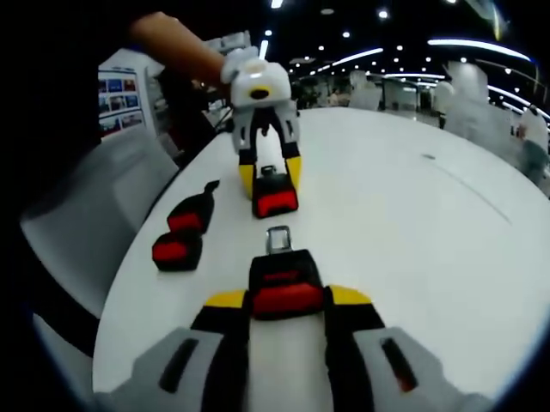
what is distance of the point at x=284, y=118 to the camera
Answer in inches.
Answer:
Approx. 8.7 inches.
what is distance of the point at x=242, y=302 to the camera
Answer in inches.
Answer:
Approx. 3.5 inches.
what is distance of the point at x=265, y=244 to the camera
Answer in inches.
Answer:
Approx. 7.1 inches.
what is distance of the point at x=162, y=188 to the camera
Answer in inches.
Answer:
Approx. 14.7 inches.
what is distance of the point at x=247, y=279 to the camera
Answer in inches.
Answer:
Approx. 5.8 inches.
